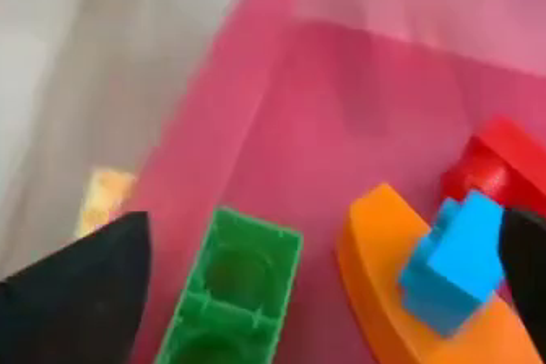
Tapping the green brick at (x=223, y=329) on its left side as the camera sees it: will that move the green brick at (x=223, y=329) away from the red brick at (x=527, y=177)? No.
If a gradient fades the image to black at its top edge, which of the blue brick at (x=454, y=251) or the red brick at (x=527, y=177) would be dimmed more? The red brick.
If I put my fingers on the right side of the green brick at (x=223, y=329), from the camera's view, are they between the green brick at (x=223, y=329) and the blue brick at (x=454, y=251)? Yes.
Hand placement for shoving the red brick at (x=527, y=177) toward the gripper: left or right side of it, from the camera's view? Right.
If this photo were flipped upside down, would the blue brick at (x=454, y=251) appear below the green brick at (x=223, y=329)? Yes.
